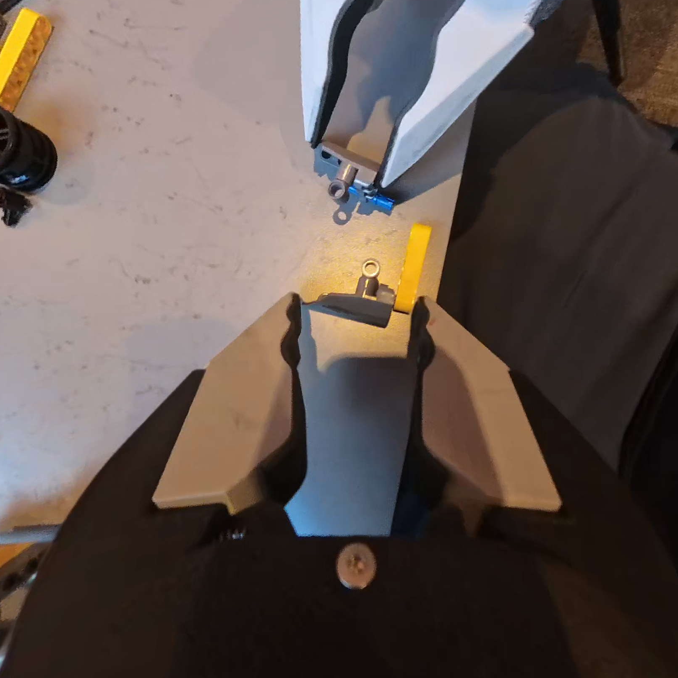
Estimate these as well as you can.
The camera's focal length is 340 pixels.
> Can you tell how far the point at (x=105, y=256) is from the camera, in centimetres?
about 16.5 cm
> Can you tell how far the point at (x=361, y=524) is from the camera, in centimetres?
about 15.7 cm
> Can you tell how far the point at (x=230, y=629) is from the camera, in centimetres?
about 4.6 cm
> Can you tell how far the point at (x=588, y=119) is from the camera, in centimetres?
about 22.4 cm
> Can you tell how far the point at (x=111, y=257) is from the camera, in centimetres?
about 16.5 cm
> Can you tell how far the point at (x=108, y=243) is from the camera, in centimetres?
about 16.5 cm
